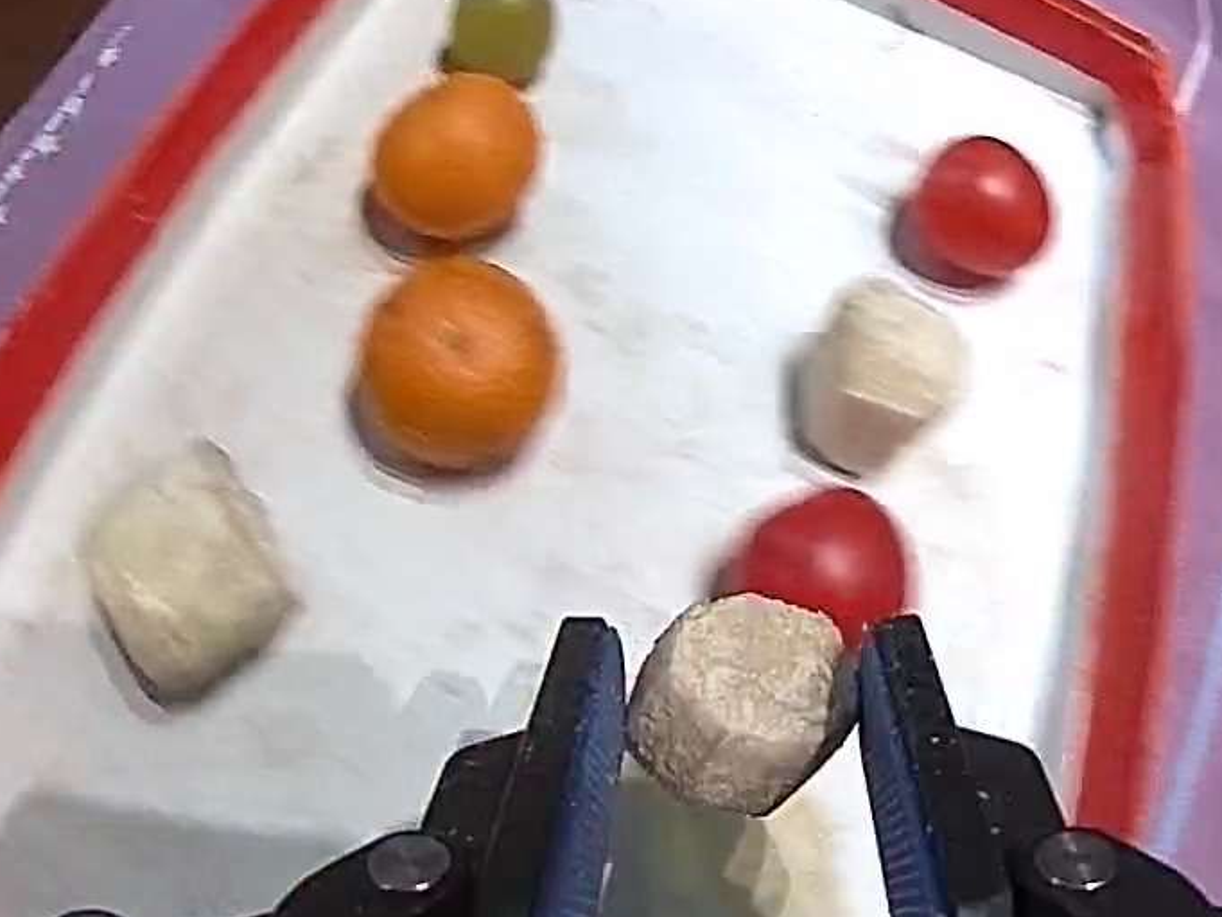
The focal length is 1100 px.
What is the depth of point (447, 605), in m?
0.183
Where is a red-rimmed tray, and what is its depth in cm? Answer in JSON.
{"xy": [1143, 305], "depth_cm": 24.3}
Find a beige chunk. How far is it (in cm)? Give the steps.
Location: (734, 706)
Edges: (670, 628), (814, 772)
Span in pixels = sqrt((814 - 670)^2 + (772 - 628)^2) = 204 px
Physical span ≈ 2.3 cm
Distance from the camera = focal length * physical span / span in pixels = 1100 * 2.3 / 204 = 12.4 cm
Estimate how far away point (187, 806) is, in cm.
15.4
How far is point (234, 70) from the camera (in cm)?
20.4
